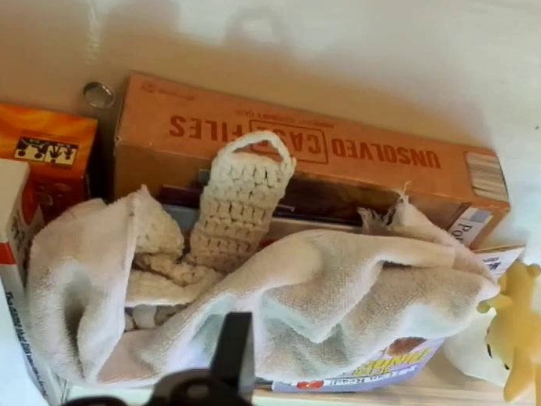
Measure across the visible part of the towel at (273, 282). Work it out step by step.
Physical size ≈ 26.9 cm
Edges: (27, 290), (490, 276)
Apparent size = √((490 − 27)² + (290 − 276)²) = 463 px
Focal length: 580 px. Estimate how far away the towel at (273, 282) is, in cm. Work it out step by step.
Depth = focal length × physical size / apparent size = 580 × 26.9 / 463 = 33.7 cm
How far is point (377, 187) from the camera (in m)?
0.342
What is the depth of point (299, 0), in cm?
30.2
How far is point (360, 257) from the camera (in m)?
0.325
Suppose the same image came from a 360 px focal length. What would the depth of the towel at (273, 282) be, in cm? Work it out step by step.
Depth = focal length × physical size / apparent size = 360 × 26.9 / 463 = 20.9 cm
